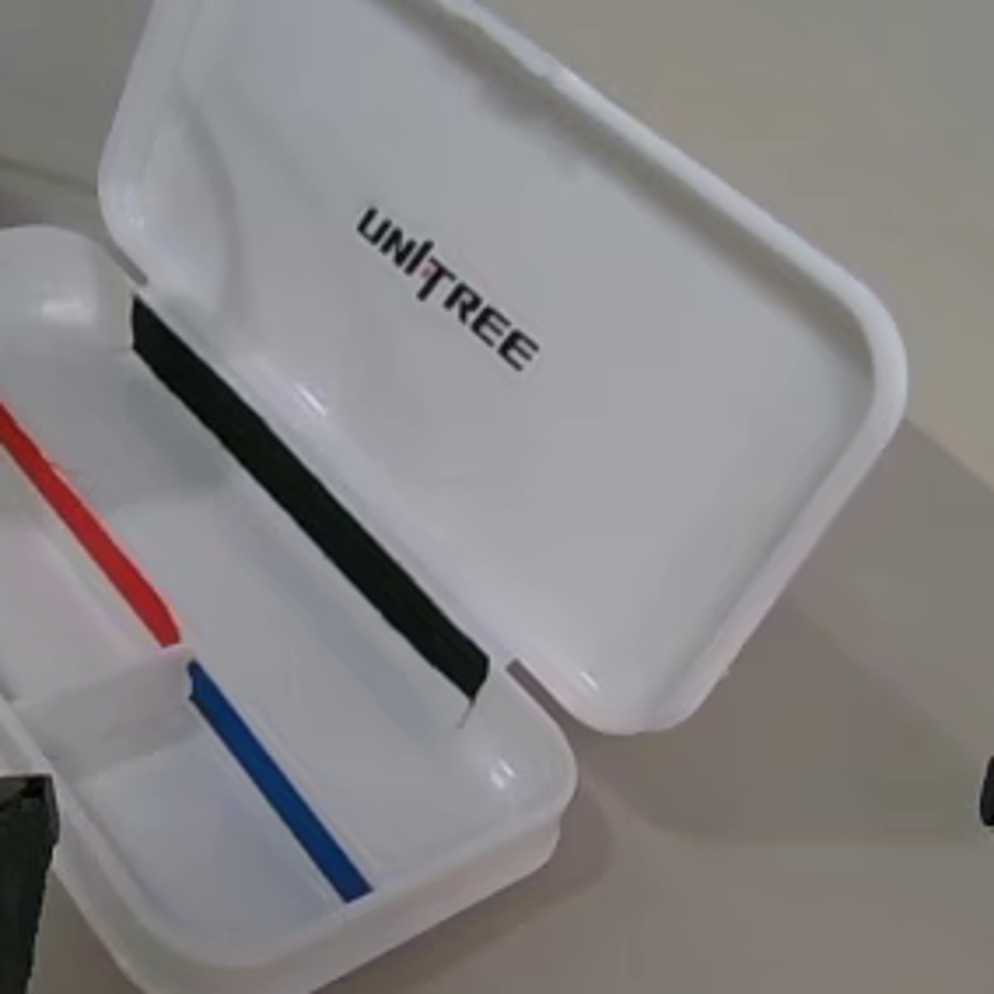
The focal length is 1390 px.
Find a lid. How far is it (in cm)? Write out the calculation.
Pixel: (586, 386)
Edge pixels: (321, 474), (593, 97)
Apparent span = √((593 − 321)² + (474 − 97)²) = 465 px
Real span ≈ 9.3 cm
Depth = focal length × real span ÷ apparent span = 1390 × 9.3 ÷ 465 = 27.8 cm
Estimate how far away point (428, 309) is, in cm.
28.0
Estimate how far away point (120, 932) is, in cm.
21.5
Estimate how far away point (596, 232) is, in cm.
25.2
